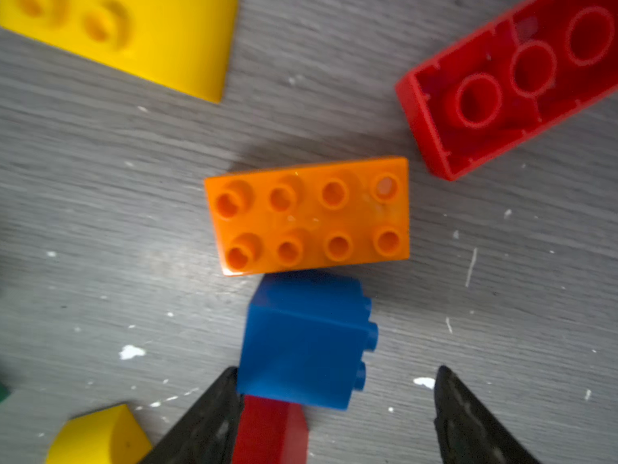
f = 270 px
the depth at the blue brick at column 312, row 330 in inches? -> 3 inches.
